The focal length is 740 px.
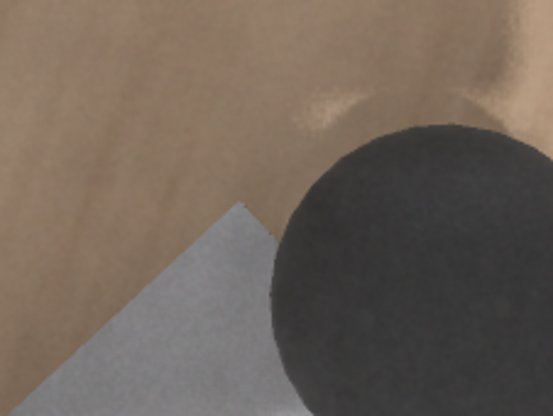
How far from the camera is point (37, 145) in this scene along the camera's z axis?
12.0 centimetres

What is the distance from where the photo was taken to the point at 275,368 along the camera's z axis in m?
0.113

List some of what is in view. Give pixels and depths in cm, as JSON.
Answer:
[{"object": "ball", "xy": [446, 299], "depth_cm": 7.0}]

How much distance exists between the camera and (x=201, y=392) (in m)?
0.114

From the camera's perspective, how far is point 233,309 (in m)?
0.115

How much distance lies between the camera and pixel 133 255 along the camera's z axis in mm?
118
